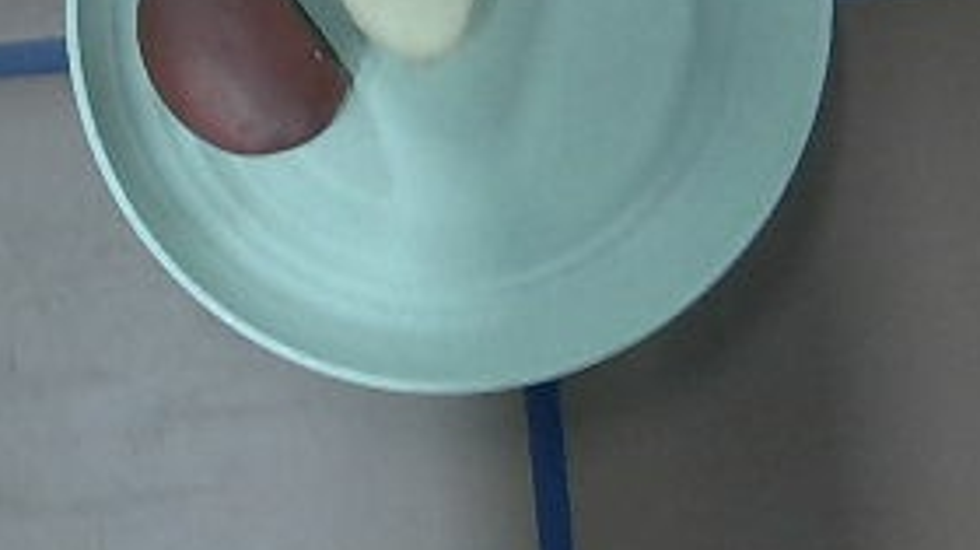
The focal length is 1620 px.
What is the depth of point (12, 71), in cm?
45.2
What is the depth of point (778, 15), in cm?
42.5
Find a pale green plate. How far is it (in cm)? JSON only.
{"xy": [516, 204], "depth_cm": 45.1}
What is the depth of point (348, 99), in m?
0.45
